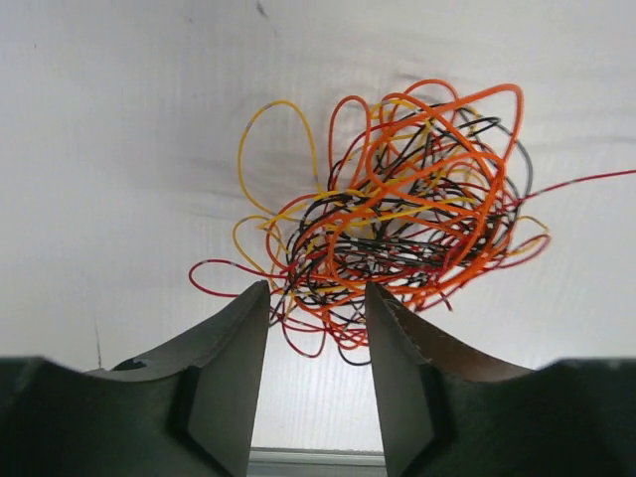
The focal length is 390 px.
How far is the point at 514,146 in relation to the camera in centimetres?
19.6

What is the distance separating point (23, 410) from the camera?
3.2 cm

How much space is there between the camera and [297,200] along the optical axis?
20.9cm

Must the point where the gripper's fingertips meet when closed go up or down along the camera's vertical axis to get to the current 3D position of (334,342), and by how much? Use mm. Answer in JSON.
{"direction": "down", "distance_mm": 45}

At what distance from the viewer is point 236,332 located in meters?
0.094

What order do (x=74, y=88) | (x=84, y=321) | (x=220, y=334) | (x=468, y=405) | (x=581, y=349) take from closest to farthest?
(x=468, y=405) → (x=220, y=334) → (x=74, y=88) → (x=84, y=321) → (x=581, y=349)

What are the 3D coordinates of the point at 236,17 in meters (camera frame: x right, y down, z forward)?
(-0.039, -0.105, 0.179)

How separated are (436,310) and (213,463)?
19.2cm

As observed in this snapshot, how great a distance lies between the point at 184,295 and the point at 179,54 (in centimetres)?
12.9

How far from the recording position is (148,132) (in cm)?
19.5

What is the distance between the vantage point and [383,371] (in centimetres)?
10.1

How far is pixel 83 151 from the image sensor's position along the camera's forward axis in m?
0.196

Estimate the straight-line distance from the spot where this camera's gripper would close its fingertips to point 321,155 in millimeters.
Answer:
84

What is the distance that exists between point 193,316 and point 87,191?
0.296 feet

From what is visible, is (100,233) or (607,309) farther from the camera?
(607,309)

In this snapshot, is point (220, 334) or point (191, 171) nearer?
point (220, 334)

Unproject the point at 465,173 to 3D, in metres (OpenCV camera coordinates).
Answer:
(0.076, -0.037, 0.204)

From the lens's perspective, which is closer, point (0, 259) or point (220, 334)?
point (220, 334)

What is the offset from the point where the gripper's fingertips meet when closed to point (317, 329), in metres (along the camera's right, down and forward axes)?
(0.000, 0.034, 0.088)

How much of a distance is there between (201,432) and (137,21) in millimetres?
186

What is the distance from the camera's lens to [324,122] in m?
0.198

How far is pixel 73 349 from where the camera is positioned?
0.239 meters

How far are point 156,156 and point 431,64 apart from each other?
5.75 inches

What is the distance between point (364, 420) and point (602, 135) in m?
0.229

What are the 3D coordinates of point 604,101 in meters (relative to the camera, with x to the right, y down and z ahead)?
(0.150, -0.075, 0.203)

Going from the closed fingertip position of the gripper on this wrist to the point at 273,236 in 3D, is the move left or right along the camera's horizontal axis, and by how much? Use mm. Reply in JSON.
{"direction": "left", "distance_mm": 24}

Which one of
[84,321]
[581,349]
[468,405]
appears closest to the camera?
[468,405]
